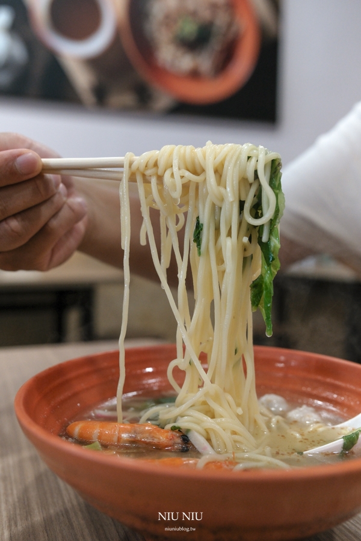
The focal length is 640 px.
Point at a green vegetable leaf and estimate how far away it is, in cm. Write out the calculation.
Location: (268, 251)
Edge pixels: (266, 334), (276, 160)
Apparent span = sqrt((276 - 266)^2 + (334 - 160)^2) = 174 px
Actual span ≈ 10.4 cm
Distance from the camera = focal length * actual span / apparent span = 640 * 10.4 / 174 = 38.3 cm
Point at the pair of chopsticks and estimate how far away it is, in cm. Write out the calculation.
Location: (86, 168)
Edge pixels: (43, 165), (134, 159)
Apparent span = sqrt((134 - 43)^2 + (165 - 159)^2) = 91 px
Actual span ≈ 5.5 cm
Distance from the camera = focal length * actual span / apparent span = 640 * 5.5 / 91 = 38.7 cm
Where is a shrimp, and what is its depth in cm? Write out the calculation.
Location: (129, 435)
Edge pixels: (66, 429), (190, 442)
Apparent span = sqrt((190 - 66)^2 + (442 - 429)^2) = 125 px
Actual span ≈ 6.8 cm
Distance from the camera = focal length * actual span / apparent span = 640 * 6.8 / 125 = 34.8 cm
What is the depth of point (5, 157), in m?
0.378
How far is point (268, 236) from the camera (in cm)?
37.7
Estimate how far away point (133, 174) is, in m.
0.395
